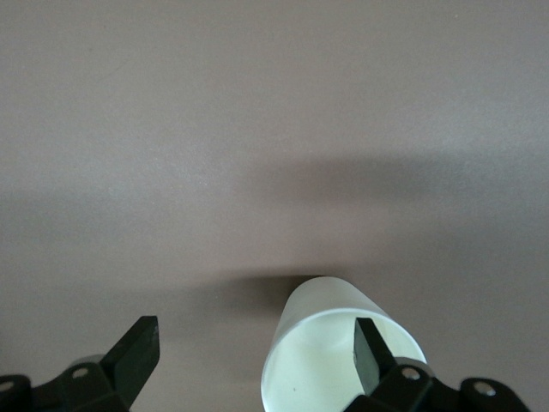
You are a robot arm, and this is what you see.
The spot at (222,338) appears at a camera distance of 23.6 centimeters.
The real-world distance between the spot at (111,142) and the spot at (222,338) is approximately 15.6 centimeters.
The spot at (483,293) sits 23.1 centimeters from the camera.
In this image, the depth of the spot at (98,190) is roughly 22.6 centimeters.
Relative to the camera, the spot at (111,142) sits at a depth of 22.3 centimeters.
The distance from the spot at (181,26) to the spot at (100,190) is 12.2 centimeters.
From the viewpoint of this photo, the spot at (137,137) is 22.2 centimeters away.
